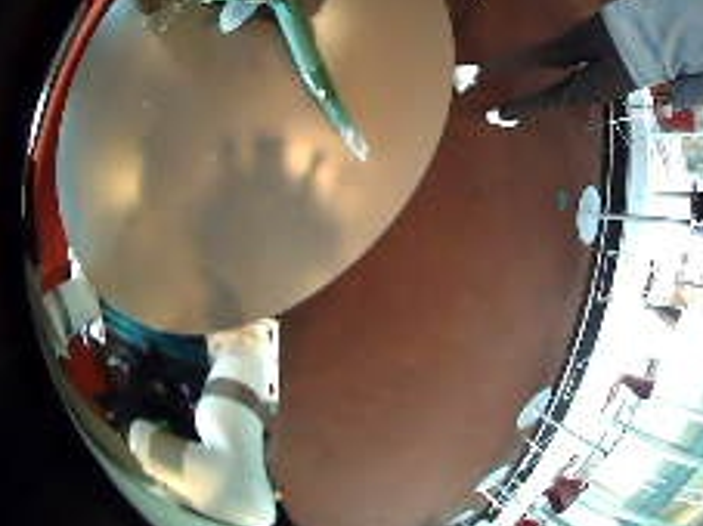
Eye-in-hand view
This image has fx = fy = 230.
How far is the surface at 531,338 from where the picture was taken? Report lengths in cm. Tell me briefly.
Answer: Close to 155 cm.
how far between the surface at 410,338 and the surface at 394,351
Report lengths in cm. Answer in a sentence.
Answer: I get 11 cm.
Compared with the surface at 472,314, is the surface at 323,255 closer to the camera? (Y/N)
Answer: Y
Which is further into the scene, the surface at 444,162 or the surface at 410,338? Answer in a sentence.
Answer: I'd go with the surface at 410,338.
